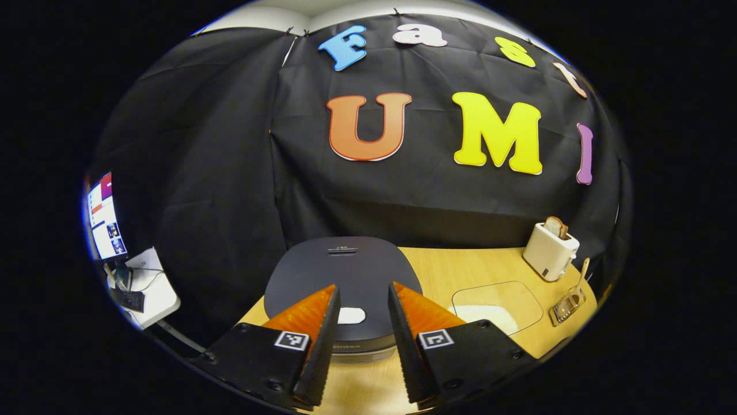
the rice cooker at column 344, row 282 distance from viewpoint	22.9 cm
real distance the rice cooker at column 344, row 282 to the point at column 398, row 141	51.9 cm
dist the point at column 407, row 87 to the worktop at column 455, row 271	72.1 cm
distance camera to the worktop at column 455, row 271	49.6 cm
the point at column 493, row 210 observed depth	52.0 cm
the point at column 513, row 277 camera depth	40.3 cm
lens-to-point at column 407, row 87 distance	49.5 cm
